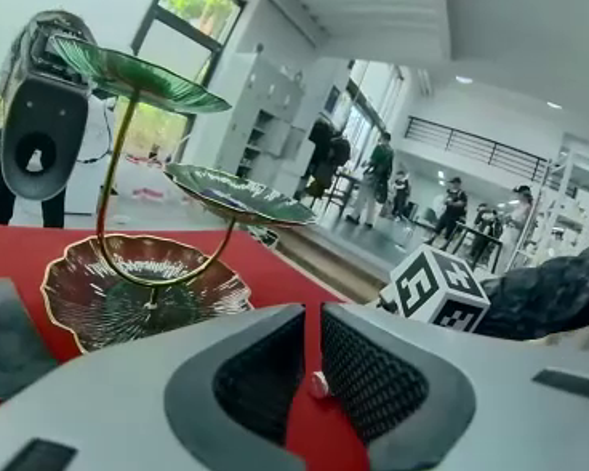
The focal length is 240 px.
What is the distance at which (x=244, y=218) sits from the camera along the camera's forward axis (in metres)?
0.257

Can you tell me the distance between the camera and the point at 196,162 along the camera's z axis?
2.537 meters

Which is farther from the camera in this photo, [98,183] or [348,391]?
[98,183]

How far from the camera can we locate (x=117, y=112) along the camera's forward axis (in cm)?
199.6

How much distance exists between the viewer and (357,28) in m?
2.312

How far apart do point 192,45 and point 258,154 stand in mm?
1502

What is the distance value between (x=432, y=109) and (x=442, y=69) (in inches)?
68.37

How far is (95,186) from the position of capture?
65.22 inches

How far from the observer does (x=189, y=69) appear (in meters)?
2.276

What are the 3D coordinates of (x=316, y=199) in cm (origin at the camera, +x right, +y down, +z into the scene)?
(37.1, -61.6, 415.3)

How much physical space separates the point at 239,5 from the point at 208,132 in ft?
5.404

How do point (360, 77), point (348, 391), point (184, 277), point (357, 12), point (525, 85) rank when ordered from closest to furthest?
point (348, 391) → point (184, 277) → point (525, 85) → point (357, 12) → point (360, 77)

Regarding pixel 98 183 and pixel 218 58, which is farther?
pixel 218 58

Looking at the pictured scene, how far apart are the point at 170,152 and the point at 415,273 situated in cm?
295.6

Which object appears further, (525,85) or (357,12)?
(357,12)

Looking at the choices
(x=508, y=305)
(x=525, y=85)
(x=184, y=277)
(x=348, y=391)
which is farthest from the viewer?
(x=525, y=85)

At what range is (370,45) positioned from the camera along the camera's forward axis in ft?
7.828

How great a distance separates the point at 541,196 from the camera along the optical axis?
1692 mm

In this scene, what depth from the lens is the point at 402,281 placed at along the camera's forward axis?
25.2 centimetres

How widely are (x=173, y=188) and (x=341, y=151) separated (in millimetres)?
2435

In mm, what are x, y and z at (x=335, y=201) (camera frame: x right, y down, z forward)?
(752, -624, 4402)

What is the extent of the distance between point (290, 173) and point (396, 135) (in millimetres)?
2358

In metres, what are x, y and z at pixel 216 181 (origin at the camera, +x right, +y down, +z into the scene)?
(-0.112, -0.074, 0.334)
